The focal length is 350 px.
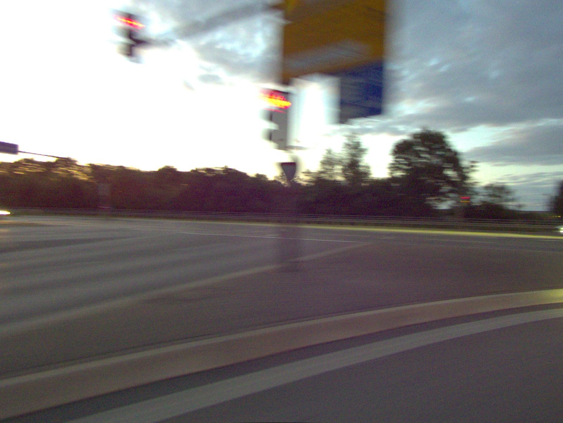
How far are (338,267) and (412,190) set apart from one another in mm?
36109

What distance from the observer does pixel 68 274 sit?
741 centimetres

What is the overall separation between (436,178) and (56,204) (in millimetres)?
61553

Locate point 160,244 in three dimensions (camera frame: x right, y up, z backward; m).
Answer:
(-4.95, -1.30, -14.17)

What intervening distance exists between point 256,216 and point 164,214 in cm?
1301

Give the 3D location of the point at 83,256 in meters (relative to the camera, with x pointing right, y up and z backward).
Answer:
(-6.08, -1.31, -10.59)

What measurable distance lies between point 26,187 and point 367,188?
6001cm

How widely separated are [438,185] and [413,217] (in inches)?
191

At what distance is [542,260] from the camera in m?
9.92

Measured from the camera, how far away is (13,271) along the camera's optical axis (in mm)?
7709

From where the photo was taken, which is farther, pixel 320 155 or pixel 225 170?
pixel 225 170

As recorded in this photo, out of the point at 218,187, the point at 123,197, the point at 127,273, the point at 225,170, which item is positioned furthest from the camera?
the point at 123,197

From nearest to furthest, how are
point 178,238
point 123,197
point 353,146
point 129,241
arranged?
point 129,241 < point 178,238 < point 353,146 < point 123,197

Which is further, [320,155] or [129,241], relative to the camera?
[320,155]

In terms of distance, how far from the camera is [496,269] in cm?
808

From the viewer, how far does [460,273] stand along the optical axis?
7451 millimetres

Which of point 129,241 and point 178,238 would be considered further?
point 178,238

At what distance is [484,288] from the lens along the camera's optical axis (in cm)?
603

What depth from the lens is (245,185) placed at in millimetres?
50262

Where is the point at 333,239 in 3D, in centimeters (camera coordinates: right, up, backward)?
(265, -137, -1784)

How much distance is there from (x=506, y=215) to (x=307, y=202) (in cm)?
2651

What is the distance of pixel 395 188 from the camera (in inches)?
1656

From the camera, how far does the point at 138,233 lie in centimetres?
1945
